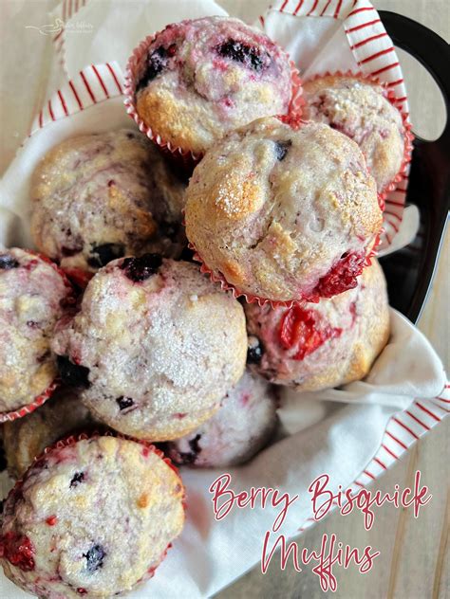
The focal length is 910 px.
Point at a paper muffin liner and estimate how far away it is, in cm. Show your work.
Position in the image: (266, 299)
Opposite edges: (213, 281), (370, 263)
Apparent size = sqrt((370 - 213)**2 + (281 - 263)**2) = 158 px
Real size ~ 6.1 cm
Distance from the camera = focal length * real size / apparent size = 910 * 6.1 / 158 = 35.1 cm
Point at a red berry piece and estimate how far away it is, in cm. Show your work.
Position in the image: (304, 332)
Opposite edges: (280, 327), (338, 335)
Apparent size = sqrt((338 - 280)**2 + (335 - 327)**2) = 59 px
Real size ~ 2.5 cm
Distance from the camera = focal length * real size / apparent size = 910 * 2.5 / 59 = 38.6 cm
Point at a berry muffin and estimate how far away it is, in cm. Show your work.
Position in the image: (284, 211)
Opposite edges: (187, 192), (379, 228)
Apparent size = sqrt((379 - 187)**2 + (228 - 192)**2) = 195 px
Real size ~ 7.1 cm
Distance from the camera = focal length * real size / apparent size = 910 * 7.1 / 195 = 33.1 cm
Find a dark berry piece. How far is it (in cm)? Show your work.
Position in the image: (342, 275)
Opposite edges: (320, 296), (365, 254)
Apparent size = sqrt((365 - 320)**2 + (296 - 254)**2) = 62 px
Real size ~ 2.2 cm
Distance from the camera = focal length * real size / apparent size = 910 * 2.2 / 62 = 32.3 cm
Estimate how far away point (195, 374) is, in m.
0.355
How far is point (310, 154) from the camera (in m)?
0.327
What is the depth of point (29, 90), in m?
0.541
